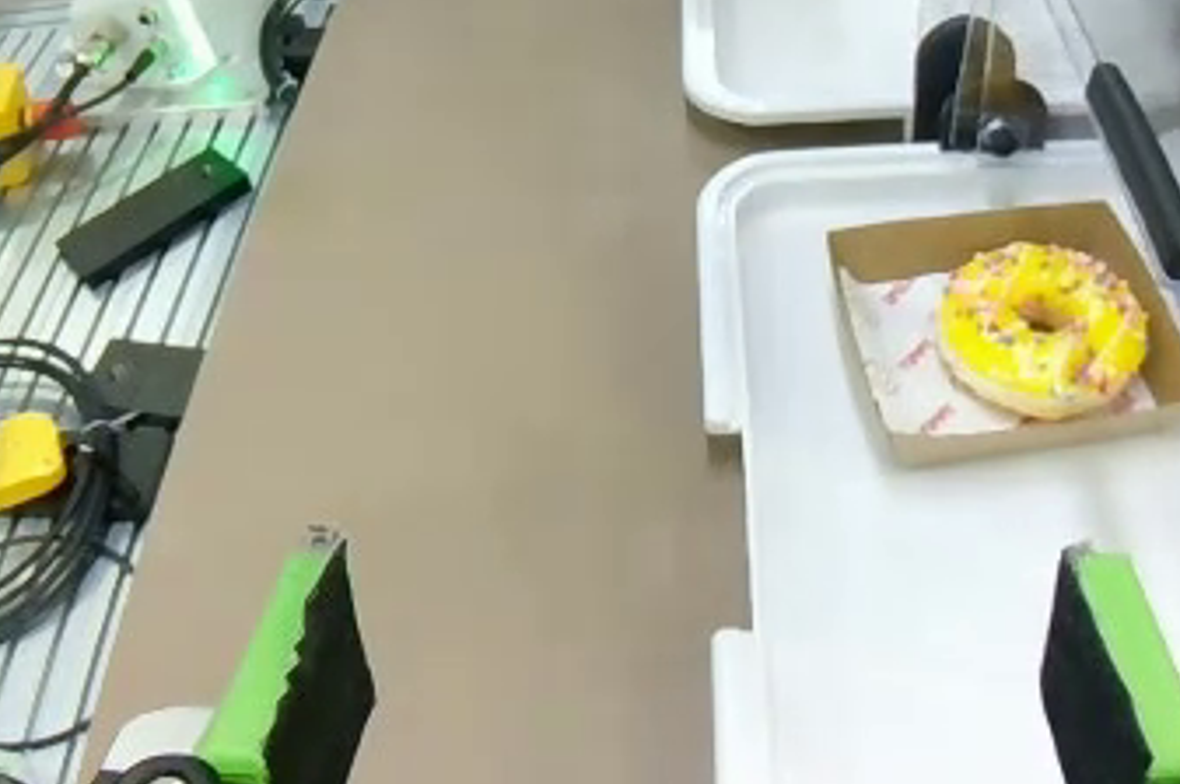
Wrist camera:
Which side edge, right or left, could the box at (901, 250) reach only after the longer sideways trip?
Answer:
Left
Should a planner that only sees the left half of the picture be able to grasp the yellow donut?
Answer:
No
